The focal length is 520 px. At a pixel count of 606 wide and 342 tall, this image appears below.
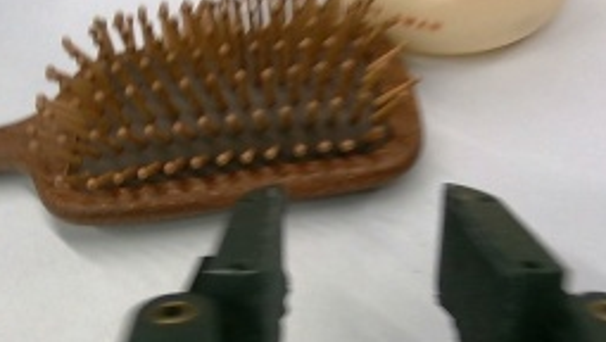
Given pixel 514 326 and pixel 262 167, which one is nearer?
pixel 514 326

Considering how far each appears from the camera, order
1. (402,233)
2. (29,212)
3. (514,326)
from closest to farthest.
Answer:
(514,326) → (402,233) → (29,212)

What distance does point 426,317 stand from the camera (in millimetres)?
141

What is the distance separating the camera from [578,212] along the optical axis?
158 millimetres

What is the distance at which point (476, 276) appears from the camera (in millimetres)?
81

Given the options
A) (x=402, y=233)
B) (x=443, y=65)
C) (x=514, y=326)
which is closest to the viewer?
(x=514, y=326)

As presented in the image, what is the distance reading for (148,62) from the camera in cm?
18.3

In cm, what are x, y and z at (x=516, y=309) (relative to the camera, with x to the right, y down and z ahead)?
(3.0, 2.0, 7.1)

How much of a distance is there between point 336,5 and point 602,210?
0.12m

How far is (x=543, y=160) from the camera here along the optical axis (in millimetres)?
173

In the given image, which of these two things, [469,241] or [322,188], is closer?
[469,241]

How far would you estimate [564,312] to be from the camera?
6.9 cm

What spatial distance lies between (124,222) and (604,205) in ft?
0.51

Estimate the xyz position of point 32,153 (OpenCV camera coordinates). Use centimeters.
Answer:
(-9.2, -0.6, 17.9)

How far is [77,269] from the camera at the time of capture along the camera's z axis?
0.538ft

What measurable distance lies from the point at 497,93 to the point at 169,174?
0.12m

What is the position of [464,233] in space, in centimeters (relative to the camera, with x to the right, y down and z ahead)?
(2.7, 1.1, 8.6)

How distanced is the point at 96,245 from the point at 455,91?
141 millimetres

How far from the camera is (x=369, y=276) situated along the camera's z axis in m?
0.15

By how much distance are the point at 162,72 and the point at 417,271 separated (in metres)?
0.11

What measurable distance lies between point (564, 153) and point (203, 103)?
12.3cm

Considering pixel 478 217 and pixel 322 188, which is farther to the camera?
pixel 322 188

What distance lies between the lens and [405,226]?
0.529 feet
